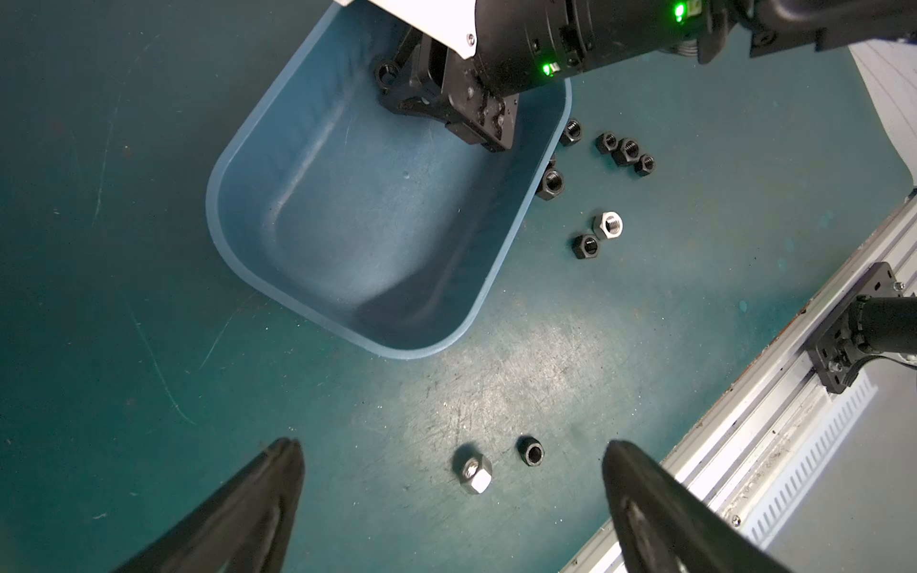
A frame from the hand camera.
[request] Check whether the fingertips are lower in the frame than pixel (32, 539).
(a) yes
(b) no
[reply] (b)
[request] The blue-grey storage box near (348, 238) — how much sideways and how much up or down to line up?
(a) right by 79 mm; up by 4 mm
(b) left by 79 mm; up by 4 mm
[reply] (b)
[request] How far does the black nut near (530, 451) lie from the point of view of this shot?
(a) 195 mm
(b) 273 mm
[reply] (b)
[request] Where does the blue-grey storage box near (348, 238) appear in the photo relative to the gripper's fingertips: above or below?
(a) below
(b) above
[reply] (b)
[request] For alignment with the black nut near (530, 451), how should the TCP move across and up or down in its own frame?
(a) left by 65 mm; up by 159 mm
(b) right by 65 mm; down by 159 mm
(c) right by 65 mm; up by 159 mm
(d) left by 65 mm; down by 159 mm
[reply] (b)
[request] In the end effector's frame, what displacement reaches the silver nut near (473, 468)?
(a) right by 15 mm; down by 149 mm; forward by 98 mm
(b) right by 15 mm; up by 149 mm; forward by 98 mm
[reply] (a)
